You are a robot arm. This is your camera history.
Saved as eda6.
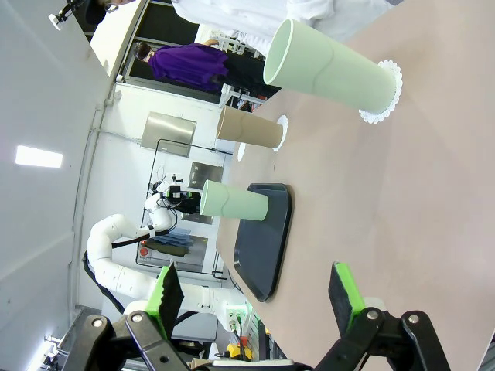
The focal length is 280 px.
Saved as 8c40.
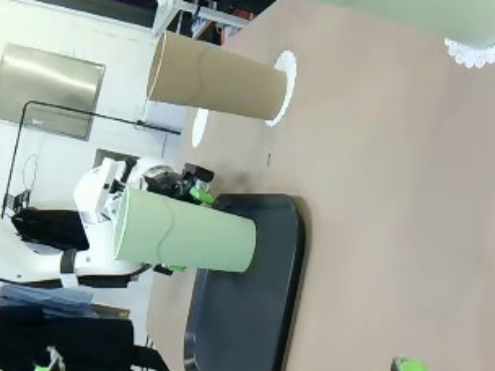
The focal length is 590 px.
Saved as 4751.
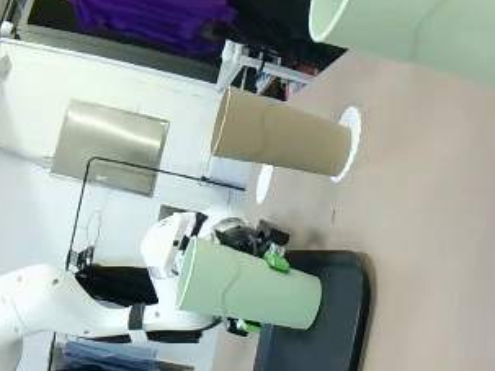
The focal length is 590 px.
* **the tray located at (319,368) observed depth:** 0.6m
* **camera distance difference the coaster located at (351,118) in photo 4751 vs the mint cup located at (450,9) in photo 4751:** 0.4m
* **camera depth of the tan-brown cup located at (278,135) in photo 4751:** 0.7m
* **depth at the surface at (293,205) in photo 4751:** 0.9m
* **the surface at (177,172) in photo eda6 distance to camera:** 4.4m
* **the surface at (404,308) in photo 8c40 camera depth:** 0.4m
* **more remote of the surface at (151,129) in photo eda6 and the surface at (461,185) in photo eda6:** the surface at (151,129) in photo eda6
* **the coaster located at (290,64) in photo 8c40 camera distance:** 0.7m
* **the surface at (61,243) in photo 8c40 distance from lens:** 4.0m
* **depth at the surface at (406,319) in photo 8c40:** 0.4m
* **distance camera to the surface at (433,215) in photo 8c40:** 0.4m
